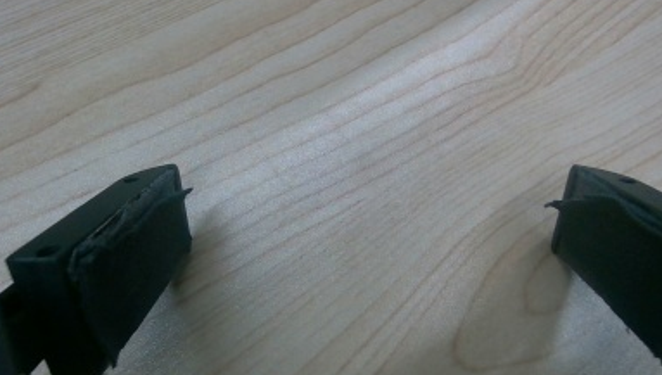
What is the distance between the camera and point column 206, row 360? 8.9 cm
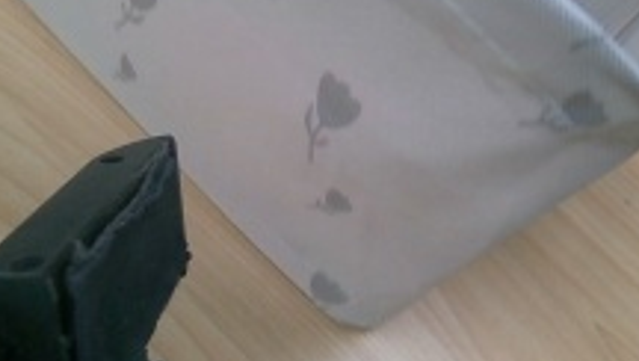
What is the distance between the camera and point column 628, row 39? 37.7 cm
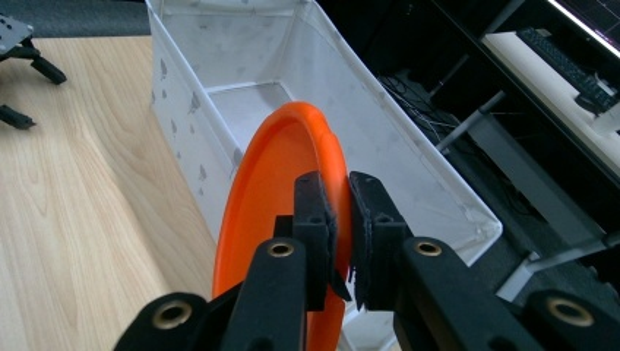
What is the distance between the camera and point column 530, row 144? 155.9 cm
